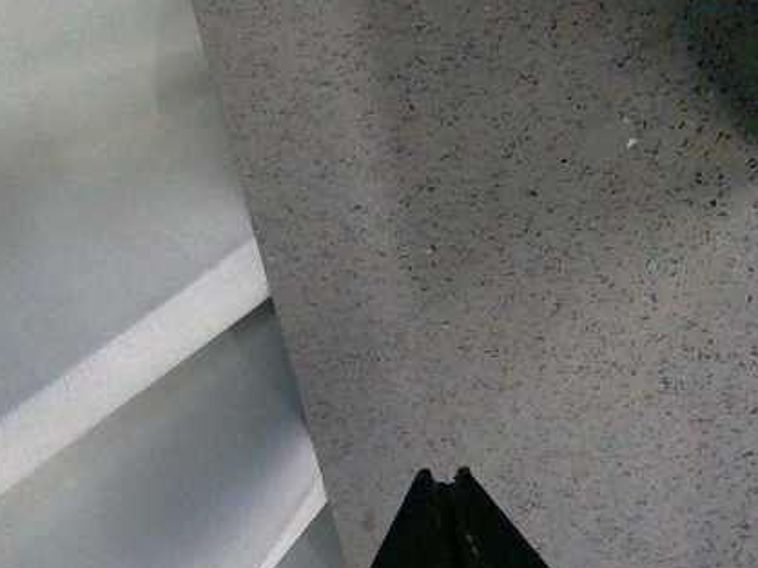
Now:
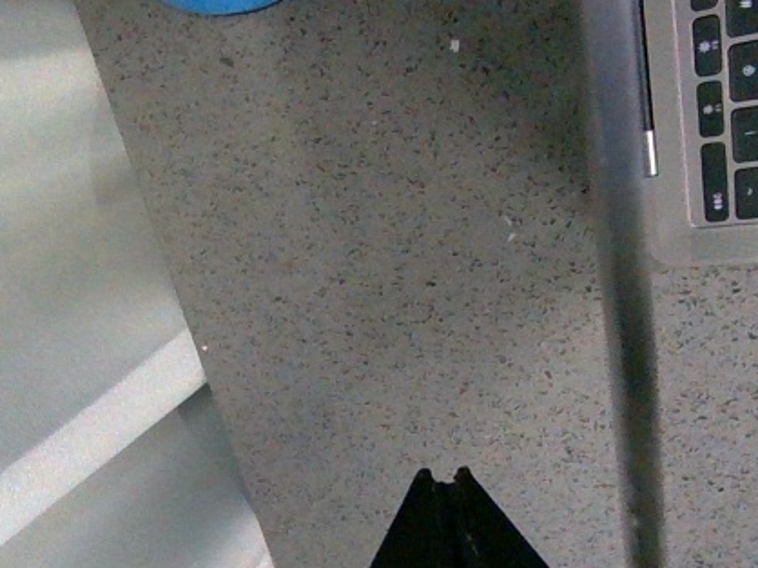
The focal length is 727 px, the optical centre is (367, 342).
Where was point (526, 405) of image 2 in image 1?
[624, 330]
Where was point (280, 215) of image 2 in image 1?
[368, 113]
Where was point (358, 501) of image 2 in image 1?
[424, 427]
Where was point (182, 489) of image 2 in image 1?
[238, 406]
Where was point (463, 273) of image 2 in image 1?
[570, 182]
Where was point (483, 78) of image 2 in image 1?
out of view
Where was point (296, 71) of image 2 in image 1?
out of view
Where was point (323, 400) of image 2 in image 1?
[397, 318]
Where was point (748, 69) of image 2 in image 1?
out of view
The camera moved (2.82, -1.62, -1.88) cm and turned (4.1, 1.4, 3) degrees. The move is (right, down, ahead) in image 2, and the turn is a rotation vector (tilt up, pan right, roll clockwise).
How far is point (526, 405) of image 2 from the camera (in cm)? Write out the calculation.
Match in image 1: (624, 330)
Lens distortion: small
With the camera's turn undone = (624, 330) rotated by (-4.1, -1.4, -3) degrees = (605, 369)
Shift in x = 605 − 526 = 79 px
Pixels from centre = 605 − 367 = 238 px
Depth = (focal length × move right − pixels from centre × move ahead) ÷ shift = (727 × 2.82 − 238 × (-1.88)) ÷ 79 = (2050.14 − (-447.44)) ÷ 79 = 2497.58 ÷ 79 = 31.6 cm
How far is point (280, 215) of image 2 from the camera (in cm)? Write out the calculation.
Match in image 1: (368, 113)
Lens distortion: small
With the camera's turn undone = (368, 113) rotated by (-4.1, -1.4, -3) degrees = (340, 170)
Shift in x = 340 − 280 = 60 px
Pixels from centre = 340 − 367 = -27 px
Depth = (focal length × move right − pixels from centre × move ahead) ÷ shift = (727 × 2.82 − (-27) × (-1.88)) ÷ 60 = (2050.14 − 50.76) ÷ 60 = 1999.38 ÷ 60 = 33.3 cm
